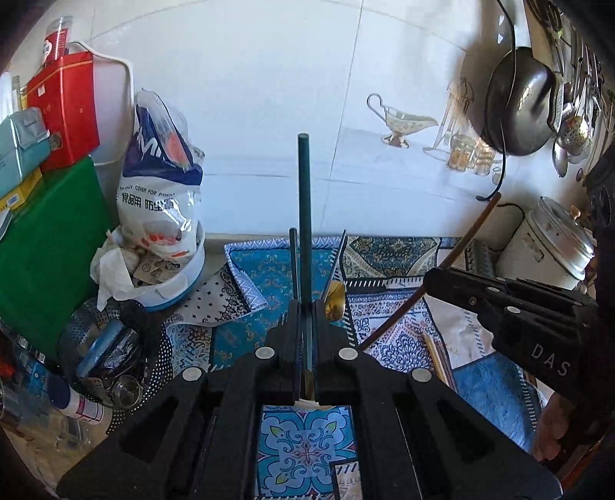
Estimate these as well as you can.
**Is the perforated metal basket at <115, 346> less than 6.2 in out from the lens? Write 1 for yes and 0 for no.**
0

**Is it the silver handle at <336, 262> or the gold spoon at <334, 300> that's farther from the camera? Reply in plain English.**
Looking at the silver handle at <336, 262> and the gold spoon at <334, 300>, the one further back is the silver handle.

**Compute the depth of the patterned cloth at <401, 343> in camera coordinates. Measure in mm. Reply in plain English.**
From the viewpoint of this photo, the patterned cloth at <401, 343> is 369 mm away.

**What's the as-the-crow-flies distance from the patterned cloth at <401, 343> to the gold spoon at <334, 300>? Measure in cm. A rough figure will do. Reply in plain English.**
distance from the patterned cloth at <401, 343> to the gold spoon at <334, 300> is roughly 21 cm

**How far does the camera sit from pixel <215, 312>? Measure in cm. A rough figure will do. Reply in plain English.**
Pixel <215, 312> appears at a camera distance of 35 cm.

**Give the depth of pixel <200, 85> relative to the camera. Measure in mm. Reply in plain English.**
The estimated depth of pixel <200, 85> from the camera is 256 mm.

